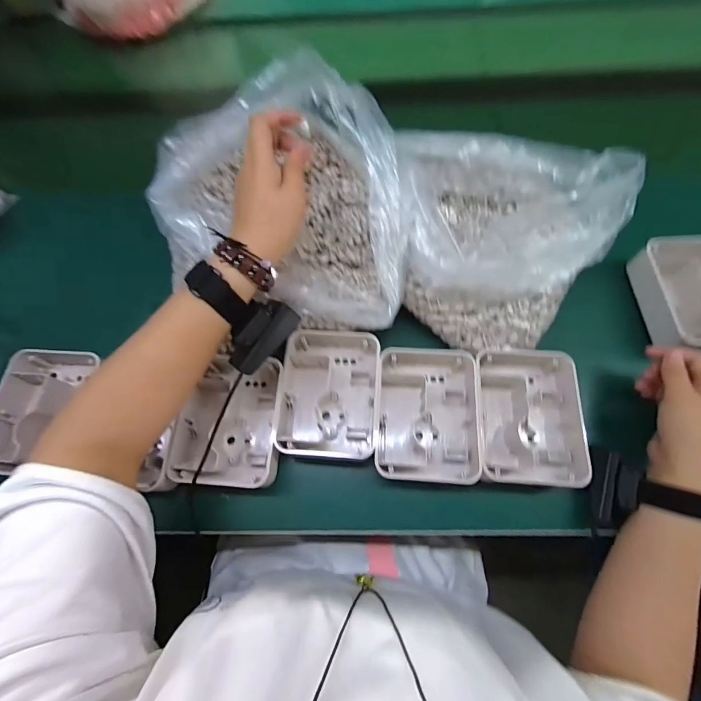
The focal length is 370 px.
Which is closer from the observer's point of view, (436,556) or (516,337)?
(516,337)

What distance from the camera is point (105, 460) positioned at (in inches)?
10.65

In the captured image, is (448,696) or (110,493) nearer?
(448,696)

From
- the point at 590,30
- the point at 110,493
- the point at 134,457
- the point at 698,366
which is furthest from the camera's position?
the point at 590,30

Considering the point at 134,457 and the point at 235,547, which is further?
the point at 235,547

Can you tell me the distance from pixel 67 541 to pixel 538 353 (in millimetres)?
411

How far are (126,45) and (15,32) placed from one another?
173 mm

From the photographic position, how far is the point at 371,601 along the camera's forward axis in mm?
282

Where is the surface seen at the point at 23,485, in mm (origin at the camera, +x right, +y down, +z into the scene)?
(-205, 85, 230)

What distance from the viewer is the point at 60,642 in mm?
180

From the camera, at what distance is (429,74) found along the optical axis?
0.73 m

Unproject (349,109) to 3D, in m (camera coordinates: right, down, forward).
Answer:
(-0.001, -0.234, 0.357)

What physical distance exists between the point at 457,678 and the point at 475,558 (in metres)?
0.28

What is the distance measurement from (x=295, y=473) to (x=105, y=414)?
0.19 m

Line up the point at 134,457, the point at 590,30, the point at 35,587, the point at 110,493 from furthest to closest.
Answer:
the point at 590,30
the point at 134,457
the point at 110,493
the point at 35,587

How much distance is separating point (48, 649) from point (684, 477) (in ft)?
1.49

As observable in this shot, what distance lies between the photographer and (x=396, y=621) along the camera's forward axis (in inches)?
10.31

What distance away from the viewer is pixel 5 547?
206 mm

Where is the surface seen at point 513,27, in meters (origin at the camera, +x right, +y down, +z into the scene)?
(0.293, -0.581, 0.660)

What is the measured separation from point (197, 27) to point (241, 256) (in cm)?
69.7

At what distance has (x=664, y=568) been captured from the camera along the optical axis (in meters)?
0.32

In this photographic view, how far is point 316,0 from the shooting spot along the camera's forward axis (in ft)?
2.26

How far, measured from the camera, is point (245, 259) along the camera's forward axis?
0.951 ft
